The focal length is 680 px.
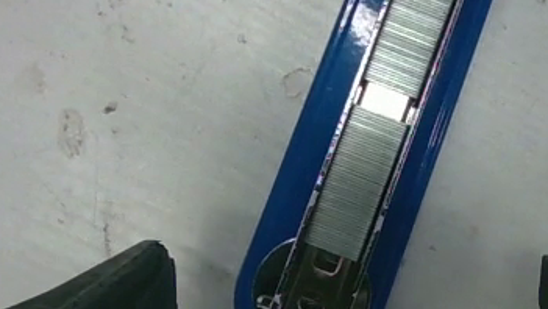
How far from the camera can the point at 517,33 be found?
0.165m

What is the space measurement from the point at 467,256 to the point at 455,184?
0.019m

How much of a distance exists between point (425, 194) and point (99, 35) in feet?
0.298

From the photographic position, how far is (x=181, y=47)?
17.5 cm

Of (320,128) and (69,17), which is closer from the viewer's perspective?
(320,128)

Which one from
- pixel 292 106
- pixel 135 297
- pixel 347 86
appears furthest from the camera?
pixel 292 106

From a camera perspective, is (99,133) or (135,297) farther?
(99,133)

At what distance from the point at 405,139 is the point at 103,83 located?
7.9 centimetres

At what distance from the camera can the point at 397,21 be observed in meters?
0.141

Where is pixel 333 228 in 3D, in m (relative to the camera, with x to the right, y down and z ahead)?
(0.013, 0.016, 0.144)

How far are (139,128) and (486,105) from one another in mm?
87

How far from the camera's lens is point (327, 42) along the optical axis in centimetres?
17.0

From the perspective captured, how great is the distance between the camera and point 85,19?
0.582 ft

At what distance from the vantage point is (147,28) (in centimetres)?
17.6

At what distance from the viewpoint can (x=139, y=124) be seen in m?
0.176

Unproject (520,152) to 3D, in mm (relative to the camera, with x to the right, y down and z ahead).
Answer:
(63, -1, 166)

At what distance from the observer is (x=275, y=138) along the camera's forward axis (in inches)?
6.79

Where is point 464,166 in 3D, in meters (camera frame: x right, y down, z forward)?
(0.048, 0.003, 0.167)

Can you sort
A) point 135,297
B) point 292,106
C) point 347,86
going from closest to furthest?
point 135,297 → point 347,86 → point 292,106

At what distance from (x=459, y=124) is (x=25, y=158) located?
0.359ft

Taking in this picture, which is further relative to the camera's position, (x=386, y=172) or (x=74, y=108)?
(x=74, y=108)

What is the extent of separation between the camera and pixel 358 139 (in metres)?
0.144

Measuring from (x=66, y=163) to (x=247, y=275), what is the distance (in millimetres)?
54
